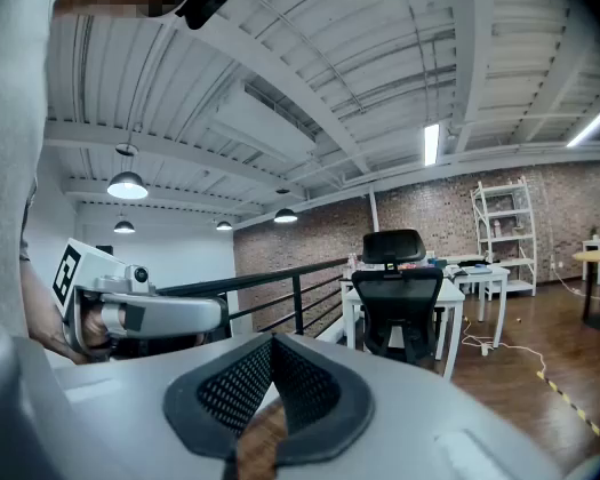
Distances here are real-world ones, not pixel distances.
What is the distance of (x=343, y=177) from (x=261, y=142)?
2354 mm

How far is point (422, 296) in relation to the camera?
2.863ft

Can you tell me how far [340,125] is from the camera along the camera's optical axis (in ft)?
7.963

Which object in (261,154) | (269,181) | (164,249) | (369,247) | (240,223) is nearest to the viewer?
(369,247)

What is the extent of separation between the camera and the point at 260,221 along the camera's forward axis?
20.105 feet

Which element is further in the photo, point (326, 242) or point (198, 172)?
point (326, 242)

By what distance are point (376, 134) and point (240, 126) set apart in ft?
7.645

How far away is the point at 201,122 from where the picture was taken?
6.405 feet

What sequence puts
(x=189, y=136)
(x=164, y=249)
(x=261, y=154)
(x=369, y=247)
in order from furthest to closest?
(x=164, y=249)
(x=261, y=154)
(x=189, y=136)
(x=369, y=247)

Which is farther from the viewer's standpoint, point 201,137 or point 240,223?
point 240,223

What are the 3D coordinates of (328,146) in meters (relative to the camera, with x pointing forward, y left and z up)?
(3.125, -0.574, 1.773)

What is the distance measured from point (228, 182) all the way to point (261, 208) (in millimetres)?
2230

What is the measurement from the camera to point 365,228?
4.263 metres

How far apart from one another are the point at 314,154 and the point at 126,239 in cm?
577.9

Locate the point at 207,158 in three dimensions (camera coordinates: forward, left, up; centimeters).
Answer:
(261.9, 157.9, 146.7)

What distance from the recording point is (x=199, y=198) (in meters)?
4.258

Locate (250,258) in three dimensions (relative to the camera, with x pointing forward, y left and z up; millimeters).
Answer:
(6562, 1927, -739)

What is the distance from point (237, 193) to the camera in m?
4.829

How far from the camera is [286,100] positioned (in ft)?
6.193

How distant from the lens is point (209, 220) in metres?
5.905

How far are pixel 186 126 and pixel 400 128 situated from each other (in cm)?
341.3

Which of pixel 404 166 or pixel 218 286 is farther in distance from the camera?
pixel 404 166

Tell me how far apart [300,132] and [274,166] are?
5.034ft
